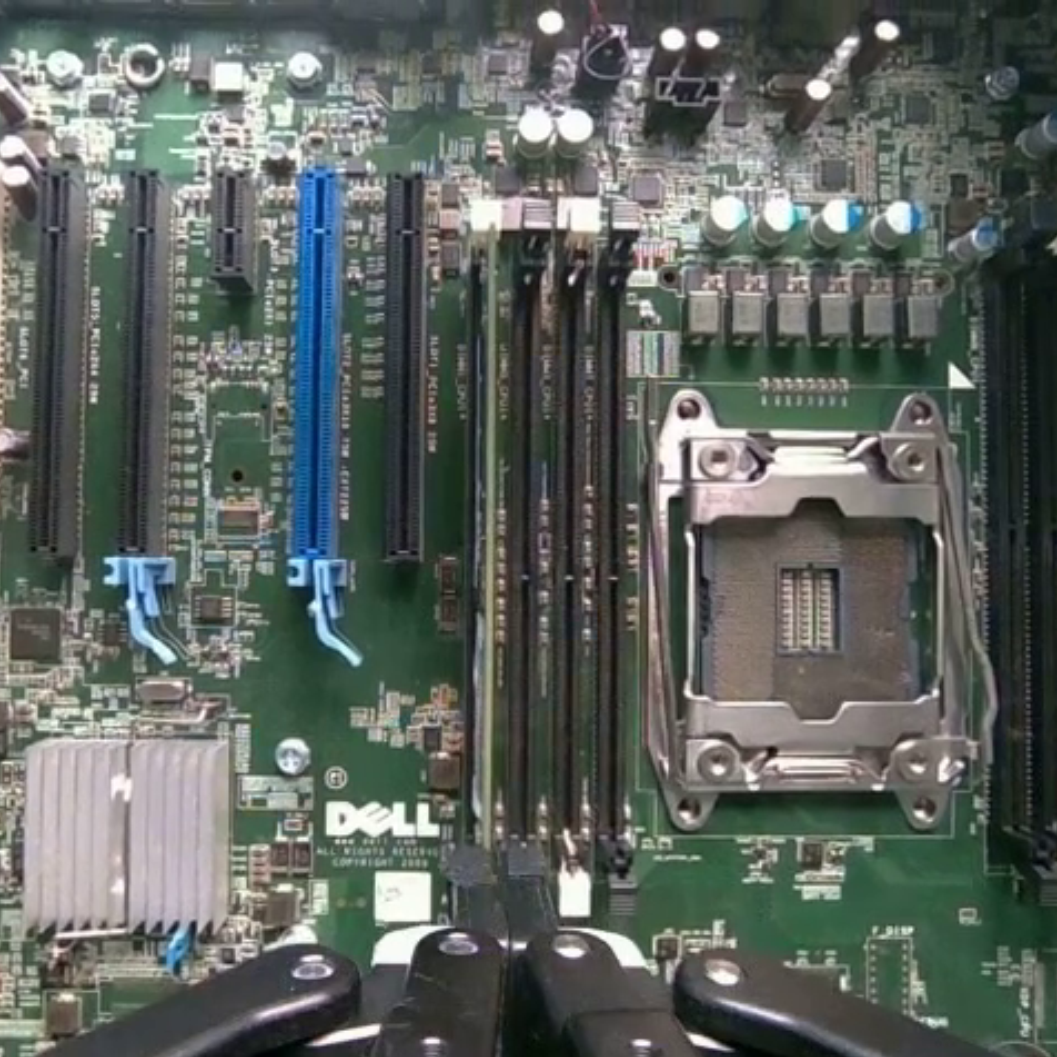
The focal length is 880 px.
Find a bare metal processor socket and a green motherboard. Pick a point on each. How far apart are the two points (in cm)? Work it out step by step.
Bare metal processor socket: pixel (811, 587), depth: about 20.7 cm
Green motherboard: pixel (258, 736), depth: about 20.7 cm
Offset across the image: about 13.6 cm
Depth offset = 20.7 - 20.7 = 0.0 cm
Straight-line distance = sqrt(offset across the image^2 + depth offset^2) = sqrt(13.6^2 + 0.0^2) = 13.6 cm
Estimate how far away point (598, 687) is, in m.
0.205
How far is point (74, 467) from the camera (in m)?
0.205
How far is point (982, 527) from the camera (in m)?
0.210
